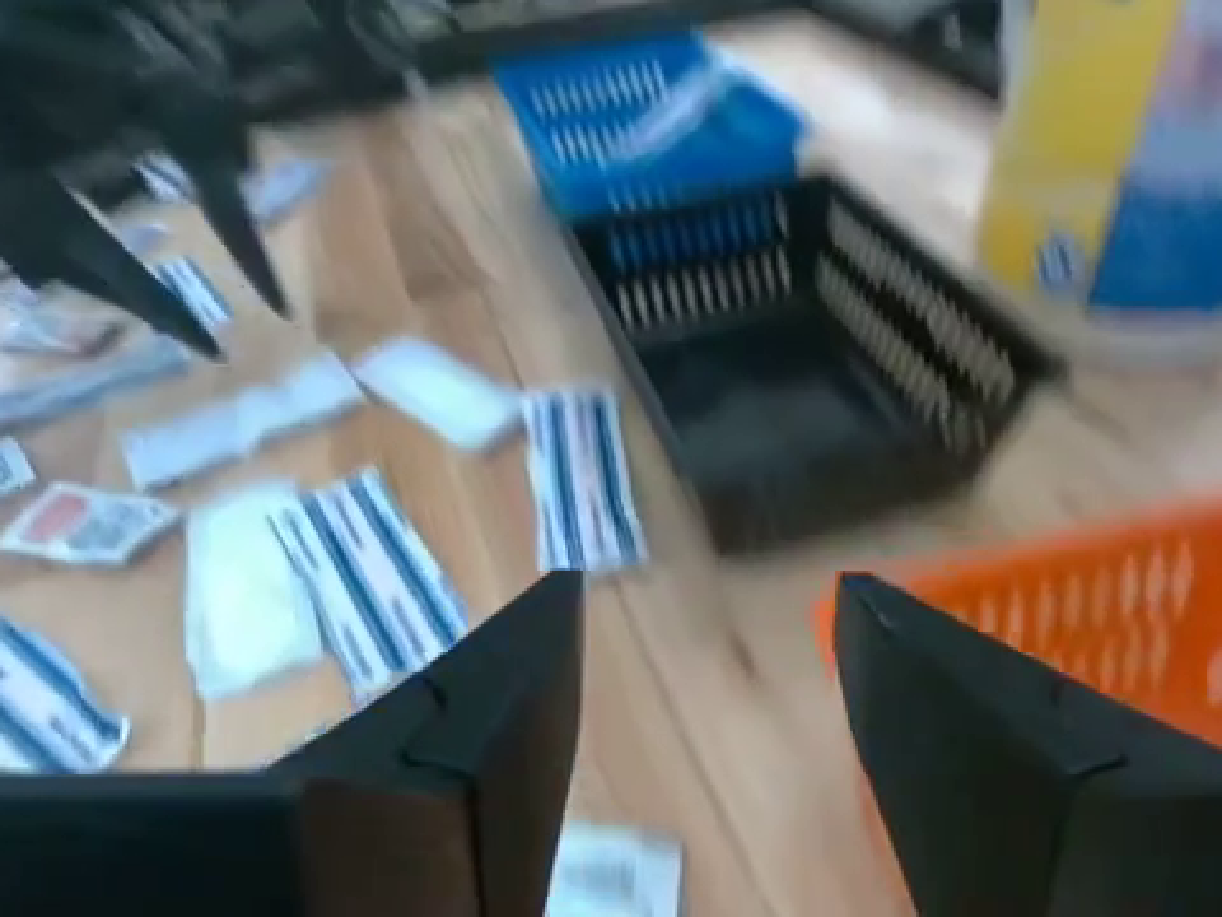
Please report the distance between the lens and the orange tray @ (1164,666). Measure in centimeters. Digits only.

20

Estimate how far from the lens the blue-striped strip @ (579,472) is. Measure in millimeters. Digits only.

284

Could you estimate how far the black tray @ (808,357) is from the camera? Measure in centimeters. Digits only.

32

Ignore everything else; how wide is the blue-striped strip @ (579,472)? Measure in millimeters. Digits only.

32

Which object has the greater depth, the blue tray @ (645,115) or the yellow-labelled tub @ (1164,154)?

blue tray

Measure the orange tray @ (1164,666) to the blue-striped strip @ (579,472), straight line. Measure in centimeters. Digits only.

18

